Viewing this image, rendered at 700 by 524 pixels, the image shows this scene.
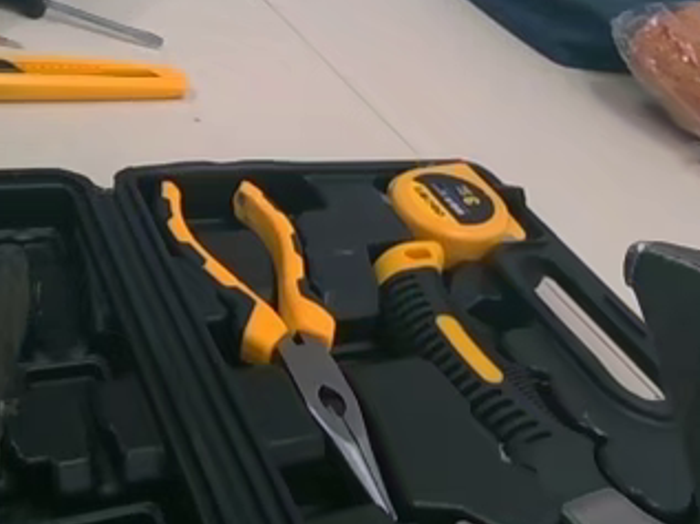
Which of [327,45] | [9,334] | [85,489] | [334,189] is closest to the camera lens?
[9,334]

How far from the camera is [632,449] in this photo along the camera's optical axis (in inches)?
11.56

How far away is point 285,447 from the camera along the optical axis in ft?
0.825

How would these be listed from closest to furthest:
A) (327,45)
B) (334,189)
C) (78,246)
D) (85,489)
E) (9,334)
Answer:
(9,334), (85,489), (78,246), (334,189), (327,45)

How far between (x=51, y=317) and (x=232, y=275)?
0.207 feet

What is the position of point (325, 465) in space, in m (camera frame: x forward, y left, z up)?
(0.256, 0.008, -0.058)

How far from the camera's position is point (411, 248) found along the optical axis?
34.4 cm

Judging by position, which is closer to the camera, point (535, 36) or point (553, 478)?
point (553, 478)

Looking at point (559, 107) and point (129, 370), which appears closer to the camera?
point (129, 370)

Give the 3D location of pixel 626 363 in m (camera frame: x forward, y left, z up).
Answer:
(0.328, -0.100, -0.036)

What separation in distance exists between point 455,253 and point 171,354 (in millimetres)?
141

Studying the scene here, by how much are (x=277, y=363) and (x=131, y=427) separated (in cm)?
5.6

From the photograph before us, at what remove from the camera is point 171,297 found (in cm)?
28.2

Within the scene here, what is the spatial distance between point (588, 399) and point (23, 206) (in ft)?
0.693

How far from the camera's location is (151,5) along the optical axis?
539 mm

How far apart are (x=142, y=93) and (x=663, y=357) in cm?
38.1

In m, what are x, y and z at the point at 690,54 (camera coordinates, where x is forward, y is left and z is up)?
(0.581, -0.224, 0.139)

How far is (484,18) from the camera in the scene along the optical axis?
714mm

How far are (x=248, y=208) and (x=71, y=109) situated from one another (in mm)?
131

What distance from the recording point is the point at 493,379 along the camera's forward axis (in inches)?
11.64

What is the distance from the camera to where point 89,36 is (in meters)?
0.475

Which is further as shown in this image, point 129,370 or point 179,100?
point 179,100

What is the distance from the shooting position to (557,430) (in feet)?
0.943
